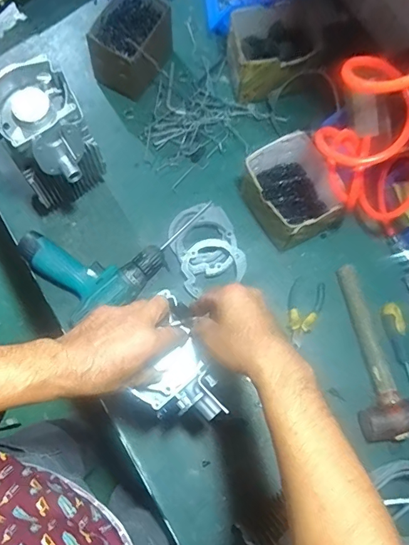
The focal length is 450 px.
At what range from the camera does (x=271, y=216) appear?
73.5 cm

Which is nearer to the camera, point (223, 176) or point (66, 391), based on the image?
point (66, 391)

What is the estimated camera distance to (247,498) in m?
0.659

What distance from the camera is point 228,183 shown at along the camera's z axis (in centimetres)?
83.2

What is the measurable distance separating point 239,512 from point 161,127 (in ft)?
2.220

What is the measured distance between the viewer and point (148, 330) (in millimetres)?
454

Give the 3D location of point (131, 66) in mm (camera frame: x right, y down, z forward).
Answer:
(-131, -357, 827)

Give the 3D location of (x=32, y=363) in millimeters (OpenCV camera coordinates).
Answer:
(-156, 82, 389)

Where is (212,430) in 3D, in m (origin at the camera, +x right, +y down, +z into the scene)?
(0.013, 0.256, 0.696)

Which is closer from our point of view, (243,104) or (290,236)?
(290,236)

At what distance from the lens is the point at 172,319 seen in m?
0.541

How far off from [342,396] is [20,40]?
2.941ft

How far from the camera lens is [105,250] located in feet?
2.633

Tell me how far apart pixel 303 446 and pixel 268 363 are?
8.2 cm

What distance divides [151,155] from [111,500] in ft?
2.730

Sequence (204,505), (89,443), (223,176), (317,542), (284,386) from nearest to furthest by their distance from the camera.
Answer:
1. (317,542)
2. (284,386)
3. (204,505)
4. (223,176)
5. (89,443)

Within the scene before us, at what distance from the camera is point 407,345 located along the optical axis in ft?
2.366

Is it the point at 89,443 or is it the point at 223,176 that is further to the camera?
the point at 89,443

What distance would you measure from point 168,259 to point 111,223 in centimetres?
12.3

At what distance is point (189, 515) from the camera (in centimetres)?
65.1

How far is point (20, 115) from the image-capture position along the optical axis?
658mm

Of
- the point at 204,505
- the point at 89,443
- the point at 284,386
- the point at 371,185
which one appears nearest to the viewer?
the point at 284,386

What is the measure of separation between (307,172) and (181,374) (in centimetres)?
44.0
